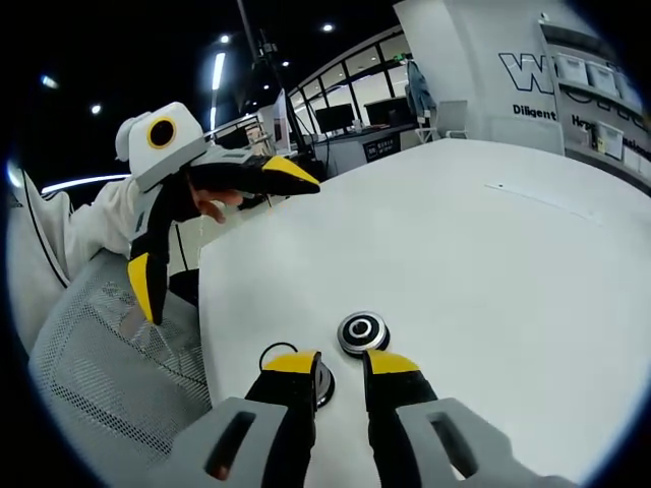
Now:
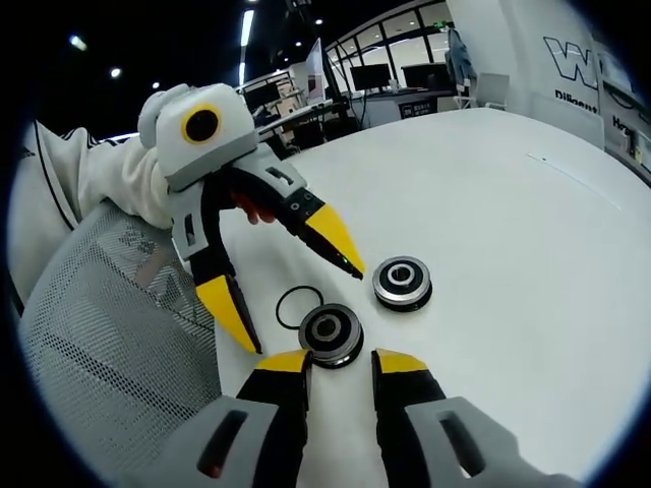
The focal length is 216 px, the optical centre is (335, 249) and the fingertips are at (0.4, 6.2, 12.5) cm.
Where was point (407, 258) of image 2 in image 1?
[365, 313]
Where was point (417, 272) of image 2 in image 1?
[374, 325]
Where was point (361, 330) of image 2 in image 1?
[331, 376]
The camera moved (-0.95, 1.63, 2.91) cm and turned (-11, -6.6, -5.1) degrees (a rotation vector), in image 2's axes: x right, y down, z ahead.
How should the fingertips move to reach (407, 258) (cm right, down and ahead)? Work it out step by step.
Same point in image 1: (365, 313)
Lens distortion: small
Corrected for the turn = (365, 313) rotated by (11, 6.6, 5.1) degrees = (385, 274)
Shift in x = 385 - 407 = -22 px
Pixels from centre = 385 - 335 = 50 px
Depth = (focal length · move right - pixels from centre · move ahead) / shift = (216 · (-0.95) - 50 · 2.91) / (-22) = (-205.2 - 145.5) / (-22) = -350.7 / (-22) = 15.9 cm
Right of the camera ≈ 5.5 cm
Down from the camera ≈ 0.7 cm
Offset = (right, down, depth) - fingertips = (5.5, 0.7, 15.9) - (0.4, 6.2, 12.5) = (5.1, -5.5, 3.4) cm
Between the fingers? no
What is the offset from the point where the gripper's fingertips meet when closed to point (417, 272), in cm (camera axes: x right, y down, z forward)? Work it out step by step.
Same point in image 1: (374, 325)
Lens distortion: too large to triangulate
Depth ≈ 14.3 cm
Right of the camera ≈ 5.7 cm
Down from the camera ≈ 1.6 cm
Offset = (right, down, depth) - fingertips = (5.7, 1.6, 14.3) - (0.4, 6.2, 12.5) = (5.3, -4.6, 1.8) cm
Between the fingers? no
